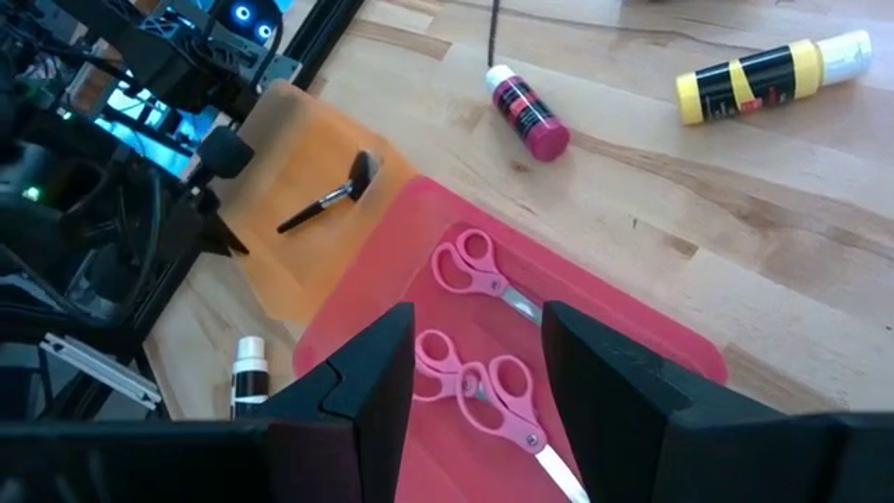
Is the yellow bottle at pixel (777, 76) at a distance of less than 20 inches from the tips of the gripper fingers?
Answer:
yep
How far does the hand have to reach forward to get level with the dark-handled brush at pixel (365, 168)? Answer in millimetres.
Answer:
385 millimetres
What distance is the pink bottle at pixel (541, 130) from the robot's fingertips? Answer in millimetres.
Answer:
270 millimetres
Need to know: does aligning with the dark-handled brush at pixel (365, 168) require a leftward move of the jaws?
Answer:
yep
